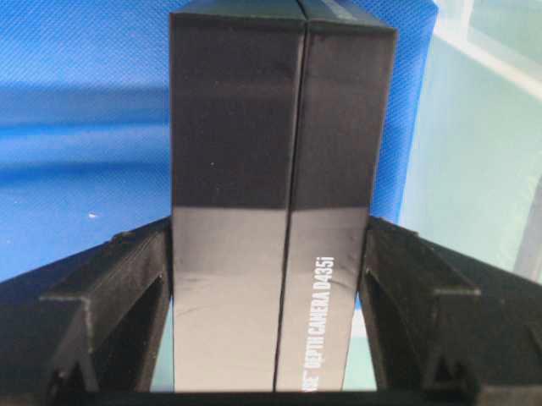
* **the surface at (340, 210) distance from lens:** 14.2 centimetres
* **the surface at (24, 46) distance from lens:** 21.2 centimetres
* **the box at (280, 203) distance from lens:** 14.1 centimetres
* **the surface at (71, 22) distance from lens:** 20.6 centimetres
